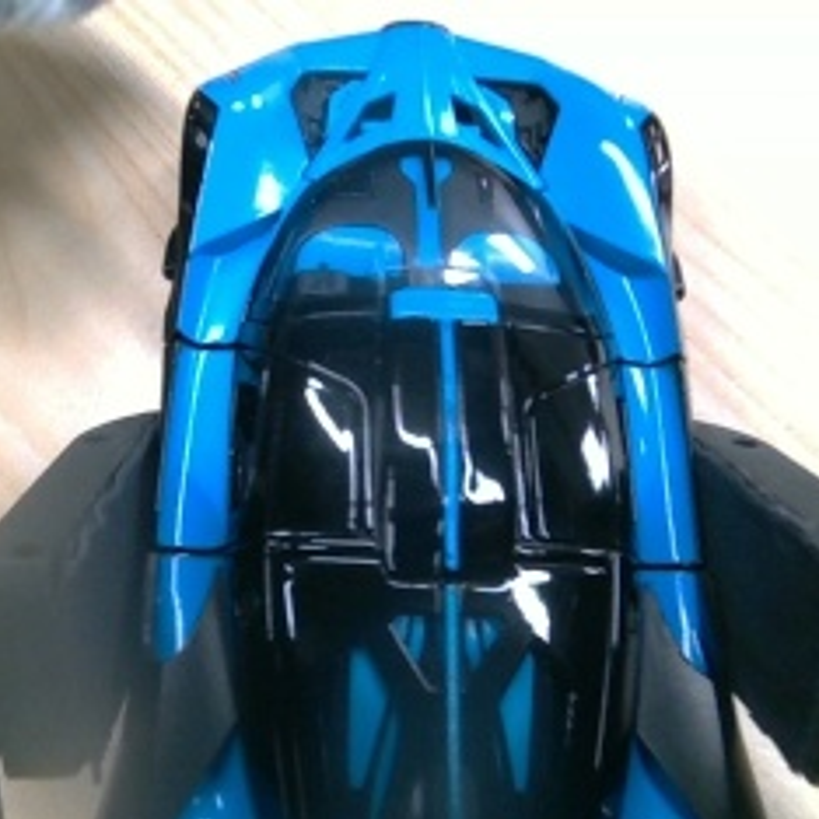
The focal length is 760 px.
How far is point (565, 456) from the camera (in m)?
0.067
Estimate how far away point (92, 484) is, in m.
0.075
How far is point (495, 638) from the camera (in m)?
0.061
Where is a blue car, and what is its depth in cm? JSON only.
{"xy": [432, 645], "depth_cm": 6.0}
